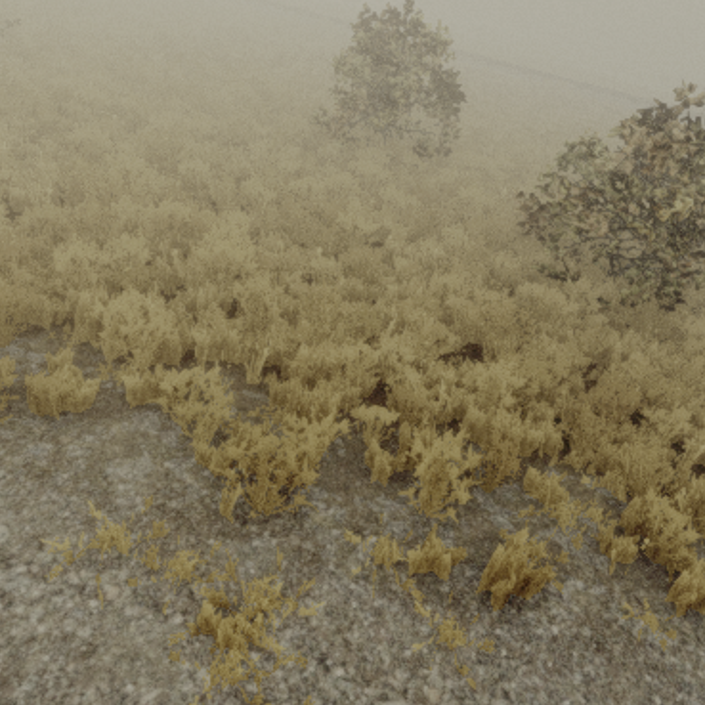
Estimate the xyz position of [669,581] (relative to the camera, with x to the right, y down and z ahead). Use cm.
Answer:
(247, 175, 476)

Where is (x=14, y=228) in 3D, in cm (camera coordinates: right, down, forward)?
(-400, -152, 749)

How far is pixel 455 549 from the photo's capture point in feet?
14.5

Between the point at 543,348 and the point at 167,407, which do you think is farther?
the point at 543,348

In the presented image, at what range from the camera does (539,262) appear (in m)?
9.74

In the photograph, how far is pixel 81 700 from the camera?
3.46 m

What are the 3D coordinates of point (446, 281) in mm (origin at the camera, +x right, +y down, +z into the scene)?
(1245, -948, 7842)

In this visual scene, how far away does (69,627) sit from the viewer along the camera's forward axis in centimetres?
375

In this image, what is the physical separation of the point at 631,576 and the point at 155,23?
2366 centimetres

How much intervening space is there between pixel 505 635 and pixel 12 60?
50.2 feet

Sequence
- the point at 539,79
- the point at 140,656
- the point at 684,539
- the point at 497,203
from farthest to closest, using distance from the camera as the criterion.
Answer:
the point at 539,79, the point at 497,203, the point at 684,539, the point at 140,656

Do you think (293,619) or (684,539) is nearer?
(293,619)

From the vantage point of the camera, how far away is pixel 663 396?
21.8ft

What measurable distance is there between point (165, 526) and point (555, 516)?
3037 millimetres

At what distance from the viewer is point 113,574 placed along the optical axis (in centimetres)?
406

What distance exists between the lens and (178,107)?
1287 centimetres

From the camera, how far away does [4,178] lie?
8.50m

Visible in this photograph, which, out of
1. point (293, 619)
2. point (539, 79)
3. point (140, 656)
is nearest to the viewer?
point (140, 656)

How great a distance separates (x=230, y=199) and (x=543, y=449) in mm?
5678

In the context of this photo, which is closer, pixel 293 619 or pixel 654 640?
pixel 293 619

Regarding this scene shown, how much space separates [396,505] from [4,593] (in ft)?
8.52

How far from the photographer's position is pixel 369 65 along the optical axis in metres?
12.0

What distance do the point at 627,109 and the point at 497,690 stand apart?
107ft
